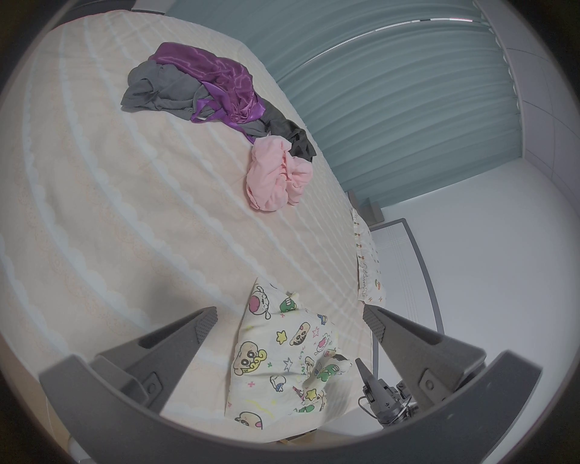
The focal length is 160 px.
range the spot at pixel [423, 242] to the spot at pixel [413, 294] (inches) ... 19
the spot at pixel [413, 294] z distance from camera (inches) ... 34
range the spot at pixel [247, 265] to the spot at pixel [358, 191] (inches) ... 66
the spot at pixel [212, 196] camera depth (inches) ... 9
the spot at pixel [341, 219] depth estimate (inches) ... 35
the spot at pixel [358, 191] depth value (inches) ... 63
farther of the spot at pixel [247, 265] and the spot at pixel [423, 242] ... spot at pixel [423, 242]
